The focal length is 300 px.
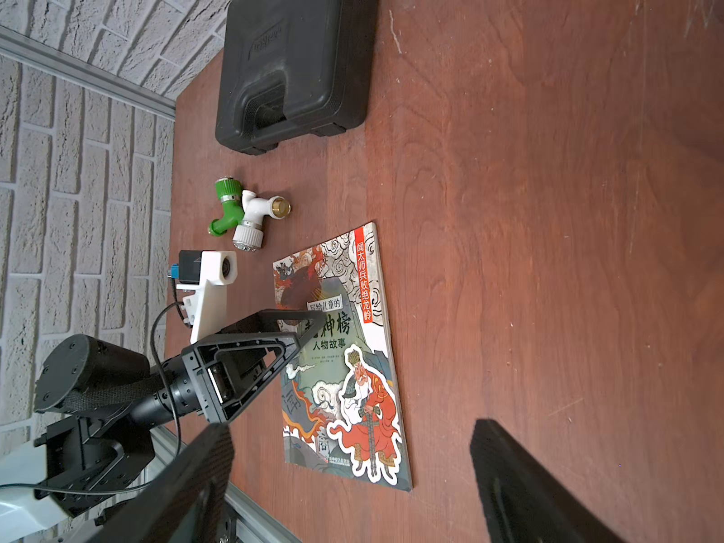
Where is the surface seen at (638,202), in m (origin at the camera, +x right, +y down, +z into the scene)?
(0.166, -0.039, 0.186)

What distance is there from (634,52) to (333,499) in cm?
43.6

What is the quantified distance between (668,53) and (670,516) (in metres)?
0.246

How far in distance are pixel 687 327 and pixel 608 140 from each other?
11.1 cm

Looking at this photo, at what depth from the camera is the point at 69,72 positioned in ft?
2.050

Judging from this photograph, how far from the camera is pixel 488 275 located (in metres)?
0.240

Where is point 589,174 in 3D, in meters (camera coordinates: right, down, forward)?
(0.148, -0.059, 0.202)

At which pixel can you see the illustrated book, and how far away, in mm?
(348, 377), 326 mm

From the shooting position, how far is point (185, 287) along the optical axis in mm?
337

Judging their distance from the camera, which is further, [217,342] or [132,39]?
[132,39]

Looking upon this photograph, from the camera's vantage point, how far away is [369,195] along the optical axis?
0.317 m

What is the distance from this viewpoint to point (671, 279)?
0.177 meters

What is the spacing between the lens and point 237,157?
1.671ft

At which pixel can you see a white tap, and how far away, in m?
[257,216], 0.424 m

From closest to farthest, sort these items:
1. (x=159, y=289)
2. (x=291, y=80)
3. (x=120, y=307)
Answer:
(x=291, y=80)
(x=120, y=307)
(x=159, y=289)

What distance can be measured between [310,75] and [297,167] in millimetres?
128

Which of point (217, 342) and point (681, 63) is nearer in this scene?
point (681, 63)

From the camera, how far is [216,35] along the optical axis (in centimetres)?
57.0

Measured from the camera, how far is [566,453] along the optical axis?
0.206 meters
